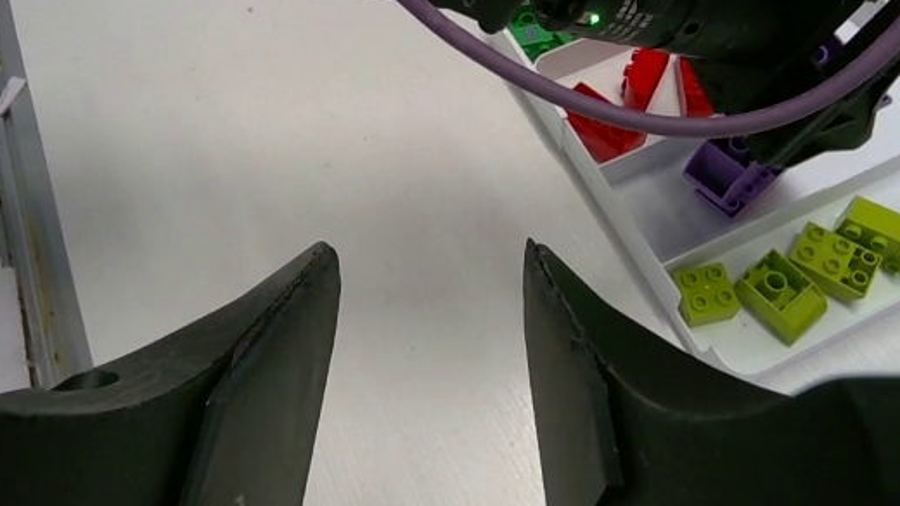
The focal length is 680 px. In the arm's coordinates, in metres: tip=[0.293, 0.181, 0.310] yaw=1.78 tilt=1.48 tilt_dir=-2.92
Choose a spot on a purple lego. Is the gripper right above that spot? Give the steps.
Purple lego: at (722, 172)
Going straight down, the gripper lands at: (491, 492)
Offset right in the image ≈ 0.155 m
Offset up in the image ≈ 0.179 m
Image right, in the arm's axes = (cos(yaw), sin(yaw)) = (cos(1.78), sin(1.78)) = (-0.208, 0.978)
Image up, in the arm's axes = (-sin(yaw), cos(yaw)) = (-0.978, -0.208)
Move = offset right · image right + offset up · image up = 0.155 · (-0.208, 0.978) + 0.179 · (-0.978, -0.208) = (-0.207, 0.114) m
Goal = tip + move = (0.293, 0.181) + (-0.207, 0.114) = (0.086, 0.295) m
Length of the move = √((-0.207)² + 0.114²) = 0.236 m
Lined up (within 0.02 m)? 0.236 ≥ 0.02, so no
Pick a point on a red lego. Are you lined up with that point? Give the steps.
Red lego: at (606, 142)
Going straight down, the gripper lands at: (491, 492)
Offset right in the image ≈ 0.087 m
Offset up in the image ≈ 0.222 m
Image right, in the arm's axes = (cos(yaw), sin(yaw)) = (cos(1.78), sin(1.78)) = (-0.208, 0.978)
Image up, in the arm's axes = (-sin(yaw), cos(yaw)) = (-0.978, -0.208)
Move = offset right · image right + offset up · image up = 0.087 · (-0.208, 0.978) + 0.222 · (-0.978, -0.208) = (-0.235, 0.039) m
Goal = tip + move = (0.293, 0.181) + (-0.235, 0.039) = (0.058, 0.220) m
Length of the move = √((-0.235)² + 0.039²) = 0.238 m
Lined up (within 0.02 m)? 0.238 ≥ 0.02, so no
